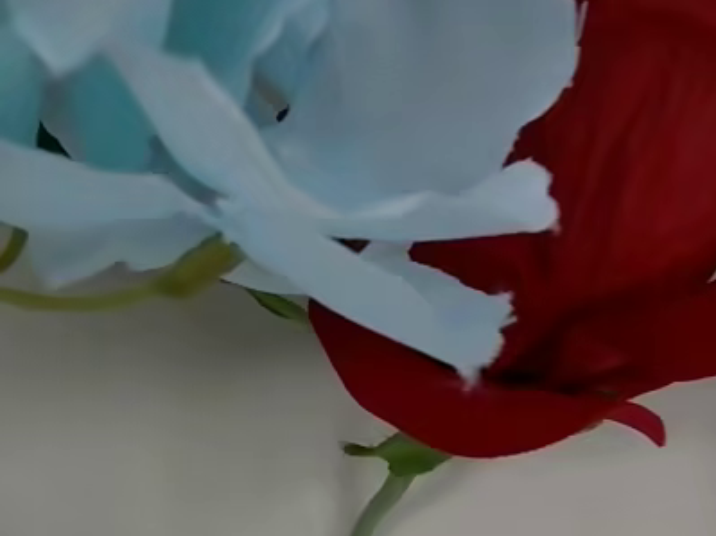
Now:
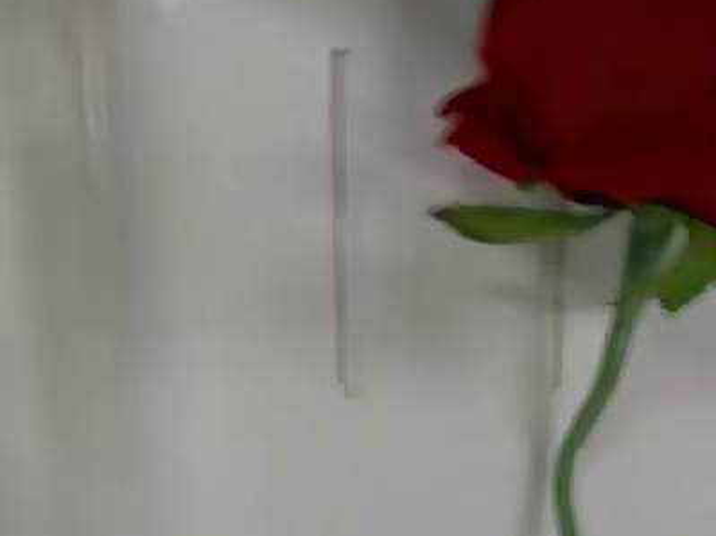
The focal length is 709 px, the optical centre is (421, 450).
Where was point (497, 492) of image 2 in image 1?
out of view
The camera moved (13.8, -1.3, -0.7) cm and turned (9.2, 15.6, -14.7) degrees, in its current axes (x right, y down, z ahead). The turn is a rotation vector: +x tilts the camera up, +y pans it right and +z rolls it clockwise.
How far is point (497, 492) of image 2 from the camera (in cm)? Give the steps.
Match in image 1: out of view, so can't triangulate
Depth by eye ≈ 17.2 cm
